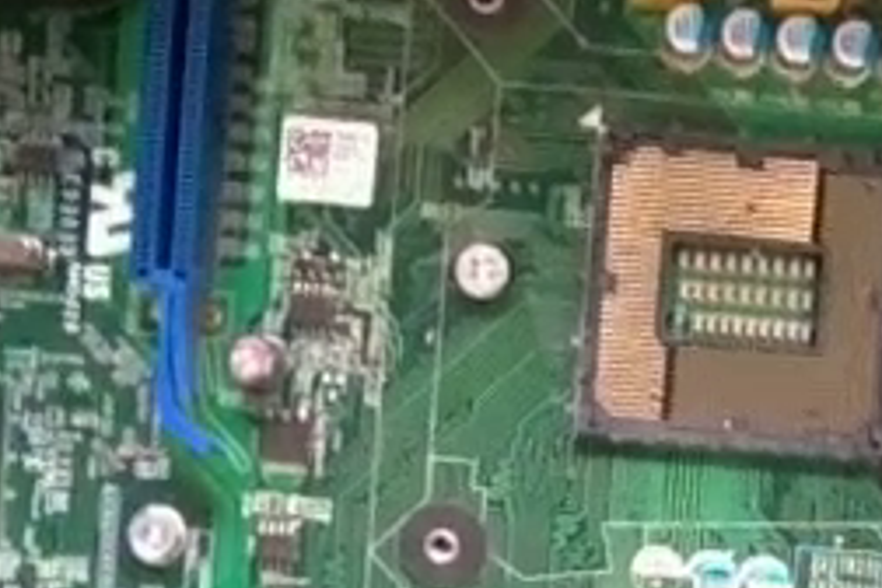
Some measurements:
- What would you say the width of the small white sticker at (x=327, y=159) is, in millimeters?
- 13 millimeters
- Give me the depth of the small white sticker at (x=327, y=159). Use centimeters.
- 19 centimeters
